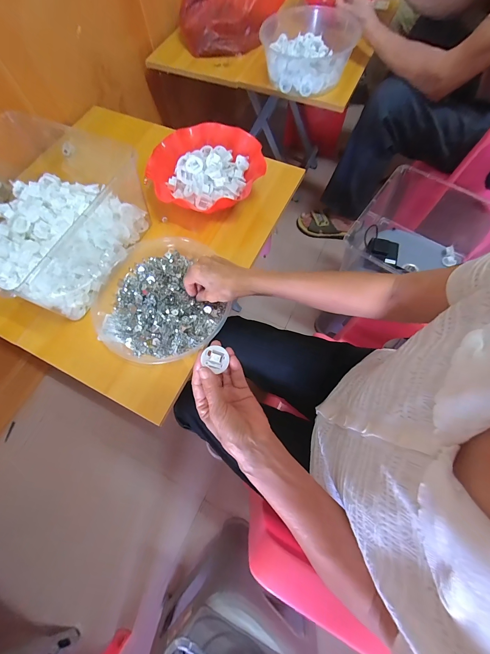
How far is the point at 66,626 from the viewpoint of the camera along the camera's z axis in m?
0.737

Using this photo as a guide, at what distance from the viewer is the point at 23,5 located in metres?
0.841

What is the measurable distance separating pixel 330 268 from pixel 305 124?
629mm

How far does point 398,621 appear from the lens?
19.2 cm

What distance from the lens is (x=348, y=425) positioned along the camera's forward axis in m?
0.352

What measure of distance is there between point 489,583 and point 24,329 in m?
0.635

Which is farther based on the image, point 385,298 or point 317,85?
point 317,85

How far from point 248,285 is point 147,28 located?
1.104 meters

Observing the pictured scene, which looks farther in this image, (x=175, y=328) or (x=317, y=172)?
(x=317, y=172)

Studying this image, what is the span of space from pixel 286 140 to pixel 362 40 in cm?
51.2

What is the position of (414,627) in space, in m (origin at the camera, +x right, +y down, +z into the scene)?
(0.112, 0.198, 0.181)

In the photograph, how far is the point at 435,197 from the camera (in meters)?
0.857

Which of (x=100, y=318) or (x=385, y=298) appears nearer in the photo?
(x=385, y=298)

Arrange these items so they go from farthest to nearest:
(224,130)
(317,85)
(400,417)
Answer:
(317,85), (224,130), (400,417)

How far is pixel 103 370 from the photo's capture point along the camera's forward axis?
1.504ft

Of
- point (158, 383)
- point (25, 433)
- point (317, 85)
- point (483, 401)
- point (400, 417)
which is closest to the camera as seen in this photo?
point (483, 401)

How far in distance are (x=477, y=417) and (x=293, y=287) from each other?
10.17 inches

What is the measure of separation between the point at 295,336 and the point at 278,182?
1.132ft

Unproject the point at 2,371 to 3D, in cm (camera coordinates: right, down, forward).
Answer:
(-75.5, 14.0, 85.4)

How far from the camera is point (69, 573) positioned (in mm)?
830

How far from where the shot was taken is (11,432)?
947mm

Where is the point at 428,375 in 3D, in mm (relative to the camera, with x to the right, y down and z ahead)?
(166, 44, 248)

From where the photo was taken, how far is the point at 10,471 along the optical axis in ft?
3.011
